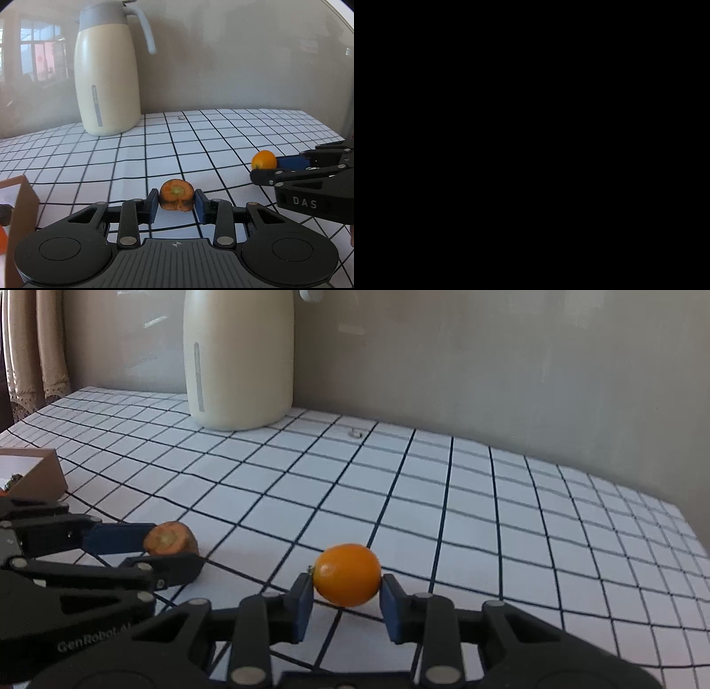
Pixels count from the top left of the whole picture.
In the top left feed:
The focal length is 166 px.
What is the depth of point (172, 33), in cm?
32.5
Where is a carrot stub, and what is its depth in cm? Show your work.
Location: (176, 197)
Endpoints: (175, 210), (178, 178)
Apparent size = √((178 - 175)² + (210 - 178)²) = 32 px
Actual size ≈ 3.0 cm
Depth = focal length · actual size / apparent size = 166 · 3.0 / 32 = 15.6 cm
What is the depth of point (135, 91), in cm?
31.1
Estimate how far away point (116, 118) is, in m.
0.296
